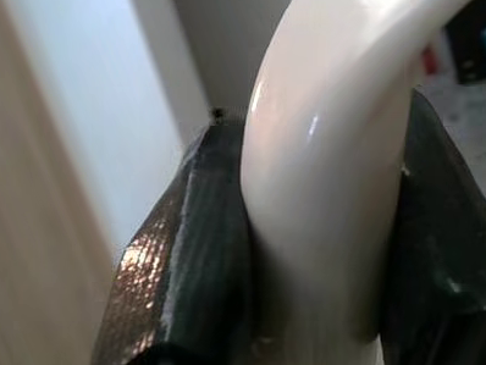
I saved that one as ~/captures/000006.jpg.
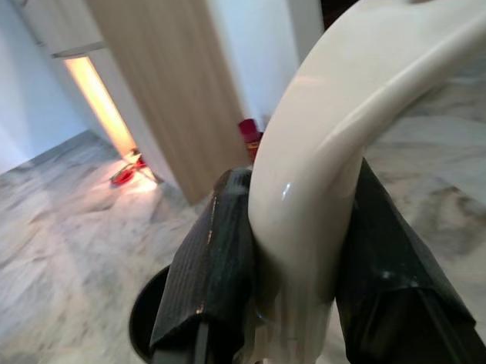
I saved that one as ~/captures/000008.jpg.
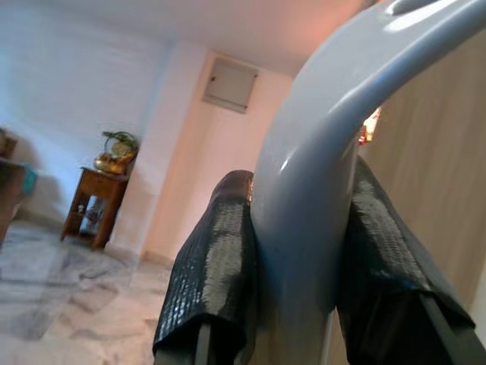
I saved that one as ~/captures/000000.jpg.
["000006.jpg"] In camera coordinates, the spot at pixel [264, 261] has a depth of 68 millimetres.
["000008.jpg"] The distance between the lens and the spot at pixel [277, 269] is 64 millimetres.
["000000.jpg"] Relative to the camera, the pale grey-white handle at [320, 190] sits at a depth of 58 millimetres.
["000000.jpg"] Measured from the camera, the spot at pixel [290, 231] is 61 millimetres away.
